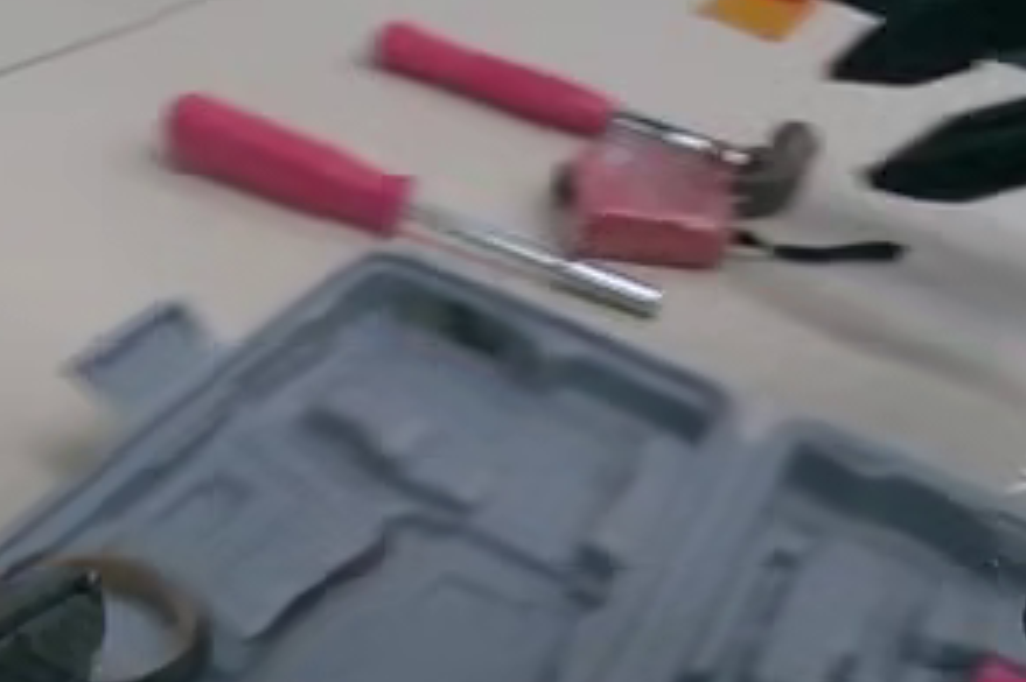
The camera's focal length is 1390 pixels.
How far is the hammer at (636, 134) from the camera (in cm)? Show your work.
Real size ≈ 16.4 cm
Edges: (392, 73), (803, 177)
Size in pixels = √((803 − 392)² + (177 − 73)²) = 424 px
Distance = focal length × real size / size in pixels = 1390 × 16.4 / 424 = 53.8 cm
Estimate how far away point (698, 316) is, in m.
0.444
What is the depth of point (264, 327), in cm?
35.2
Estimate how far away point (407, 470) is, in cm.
33.1
